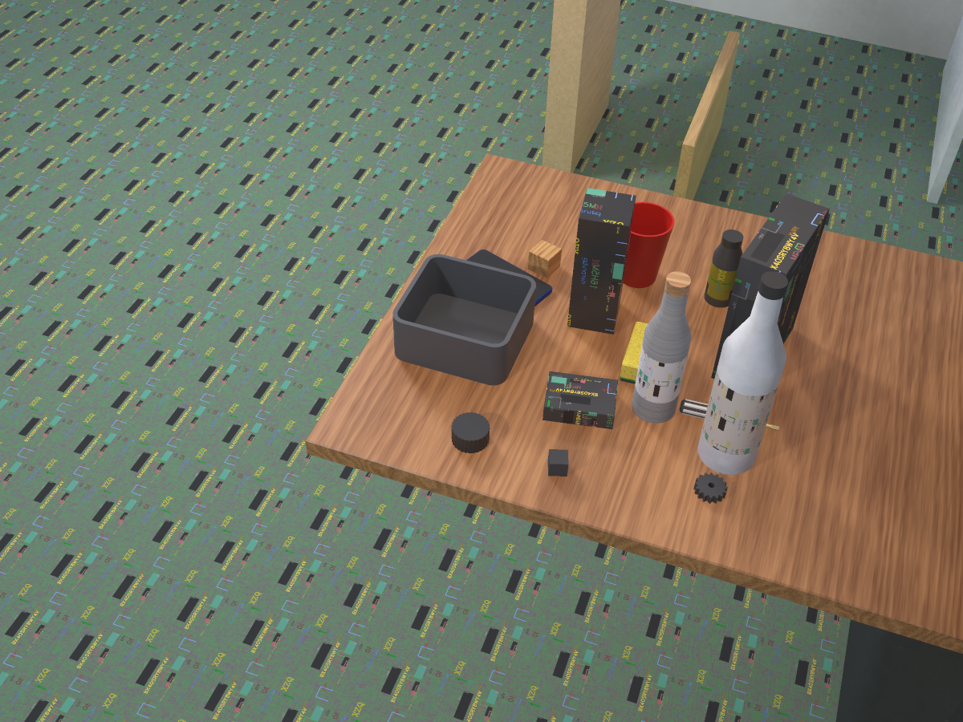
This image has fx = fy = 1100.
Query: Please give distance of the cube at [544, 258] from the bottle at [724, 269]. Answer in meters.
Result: 0.27 m
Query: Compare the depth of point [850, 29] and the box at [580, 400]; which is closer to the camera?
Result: the box at [580, 400]
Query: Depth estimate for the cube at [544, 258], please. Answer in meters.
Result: 1.67 m
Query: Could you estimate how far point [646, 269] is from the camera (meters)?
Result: 1.65 m
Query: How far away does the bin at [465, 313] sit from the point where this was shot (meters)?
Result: 1.63 m
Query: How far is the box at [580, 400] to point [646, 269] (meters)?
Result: 0.28 m
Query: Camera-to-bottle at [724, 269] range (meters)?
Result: 1.60 m
